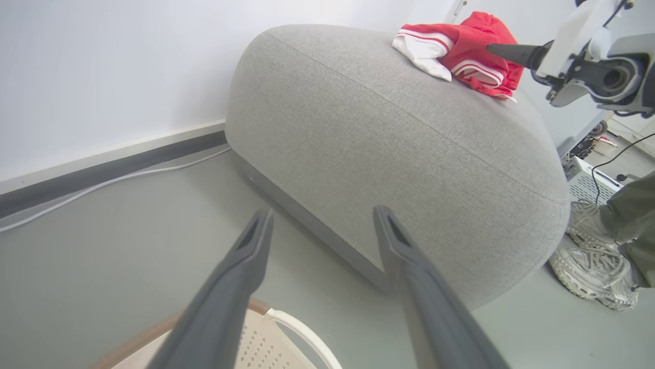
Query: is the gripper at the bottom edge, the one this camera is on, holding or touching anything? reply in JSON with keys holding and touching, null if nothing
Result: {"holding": null, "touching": null}
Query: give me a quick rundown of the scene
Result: A large grey upholstered piece sits by a white wall on a grey floor, with a red and white garment on top and another robot arm's gripper at the garment. A light-coloured basket with holes is at the bottom, in front of this camera's gripper. On the right, someone's foot in a light sneaker is partly in view.
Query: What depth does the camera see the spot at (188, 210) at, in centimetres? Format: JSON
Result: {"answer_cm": 49.0}
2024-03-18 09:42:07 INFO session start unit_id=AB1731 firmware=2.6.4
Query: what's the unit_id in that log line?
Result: AB1731
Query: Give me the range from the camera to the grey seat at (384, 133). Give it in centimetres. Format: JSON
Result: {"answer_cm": 31.5}
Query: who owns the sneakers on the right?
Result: The photo can't tell me who owns them.
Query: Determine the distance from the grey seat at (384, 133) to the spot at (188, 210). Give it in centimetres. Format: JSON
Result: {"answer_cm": 40.4}
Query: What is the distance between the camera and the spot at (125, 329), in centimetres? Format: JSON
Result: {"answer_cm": 32.3}
